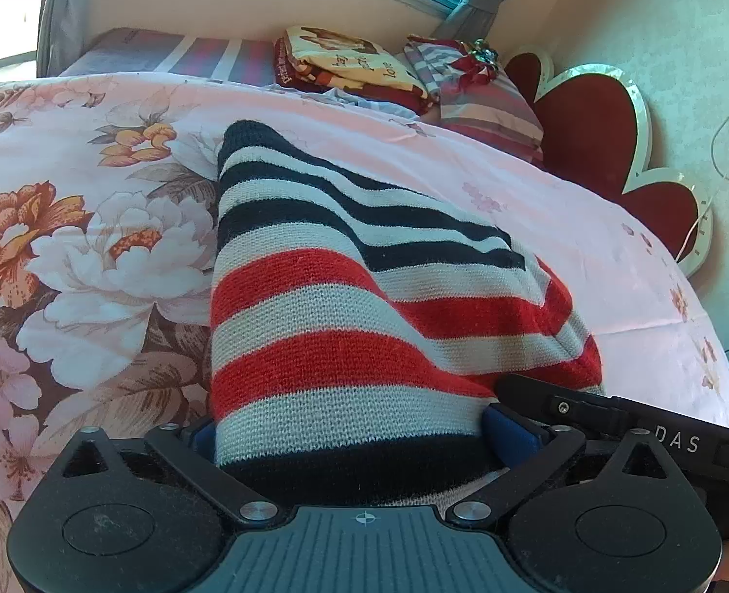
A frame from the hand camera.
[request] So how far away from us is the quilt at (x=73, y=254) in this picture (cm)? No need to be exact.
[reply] ~15 cm.
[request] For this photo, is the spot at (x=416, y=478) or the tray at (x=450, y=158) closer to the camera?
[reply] This photo doesn't show any tray.
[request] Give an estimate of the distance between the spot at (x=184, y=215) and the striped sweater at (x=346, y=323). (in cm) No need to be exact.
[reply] ~14 cm.
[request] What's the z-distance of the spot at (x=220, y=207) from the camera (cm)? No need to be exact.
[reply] ~16 cm.
